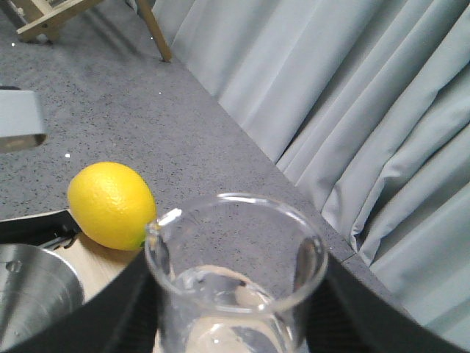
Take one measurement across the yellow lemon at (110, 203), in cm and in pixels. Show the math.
True size ≈ 6.5 cm
Edges: (92, 239), (129, 167)
Apparent size = √((129 − 92)² + (239 − 167)²) = 81 px
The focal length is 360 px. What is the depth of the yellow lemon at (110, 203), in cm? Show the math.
Depth = focal length × true size ÷ apparent size = 360 × 6.5 ÷ 81 = 28.9 cm
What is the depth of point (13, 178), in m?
0.346
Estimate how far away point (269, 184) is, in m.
0.588
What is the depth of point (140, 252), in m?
0.103
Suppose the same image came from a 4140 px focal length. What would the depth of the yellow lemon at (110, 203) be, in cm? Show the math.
Depth = focal length × true size ÷ apparent size = 4140 × 6.5 ÷ 81 = 332.2 cm
